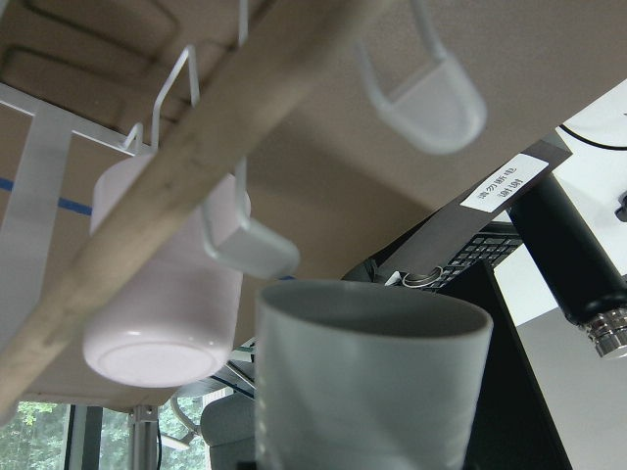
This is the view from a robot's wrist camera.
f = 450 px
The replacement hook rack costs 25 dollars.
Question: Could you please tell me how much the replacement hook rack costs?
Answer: The replacement hook rack costs 25 dollars.

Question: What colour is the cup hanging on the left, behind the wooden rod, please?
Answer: Pale pink

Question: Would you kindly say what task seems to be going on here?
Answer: Hanging cups on a rack

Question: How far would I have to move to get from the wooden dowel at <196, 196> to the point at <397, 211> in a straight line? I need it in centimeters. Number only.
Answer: 32.6

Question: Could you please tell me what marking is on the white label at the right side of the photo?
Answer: The white label has dark printed characters on it.

